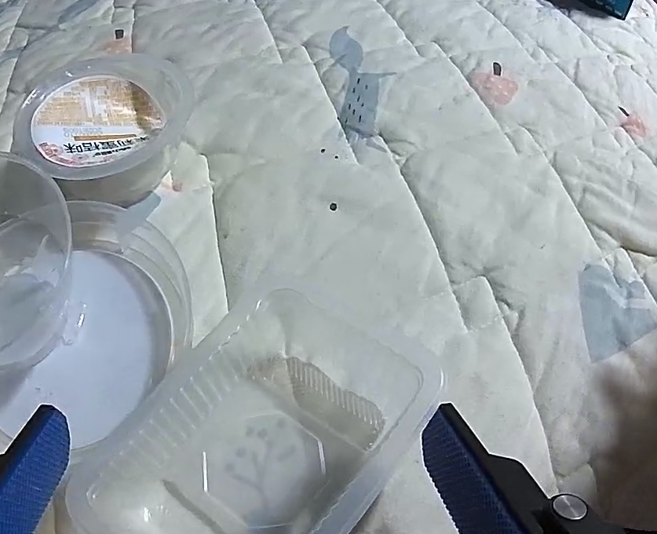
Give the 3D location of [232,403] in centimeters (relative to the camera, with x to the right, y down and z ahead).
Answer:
(-2.8, 4.1, 13.9)

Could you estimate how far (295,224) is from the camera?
0.579ft

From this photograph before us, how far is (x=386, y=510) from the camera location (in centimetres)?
12.6

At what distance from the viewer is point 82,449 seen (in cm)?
12.4

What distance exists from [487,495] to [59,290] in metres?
0.143

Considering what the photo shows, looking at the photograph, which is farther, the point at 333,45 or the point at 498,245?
the point at 333,45

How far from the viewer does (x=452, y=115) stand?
8.62 inches

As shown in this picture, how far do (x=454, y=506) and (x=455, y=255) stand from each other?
100 mm

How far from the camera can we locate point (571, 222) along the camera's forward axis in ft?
0.625

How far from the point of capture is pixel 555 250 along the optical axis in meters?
0.181

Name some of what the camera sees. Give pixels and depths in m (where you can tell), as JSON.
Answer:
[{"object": "small labelled tub", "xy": [101, 122], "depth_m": 0.170}, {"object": "quilted mat", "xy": [439, 232], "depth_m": 0.180}, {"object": "round clear lid", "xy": [117, 350]}, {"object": "clear rectangular plastic tray", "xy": [259, 476]}]

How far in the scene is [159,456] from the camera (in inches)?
4.87

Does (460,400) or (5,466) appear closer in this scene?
(5,466)

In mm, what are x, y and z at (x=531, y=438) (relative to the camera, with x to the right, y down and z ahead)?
(68, 54, 140)

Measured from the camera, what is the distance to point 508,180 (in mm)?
199

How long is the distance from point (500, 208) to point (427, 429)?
0.359 ft

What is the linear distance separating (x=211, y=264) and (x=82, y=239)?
5.2 centimetres

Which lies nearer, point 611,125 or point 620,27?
point 611,125
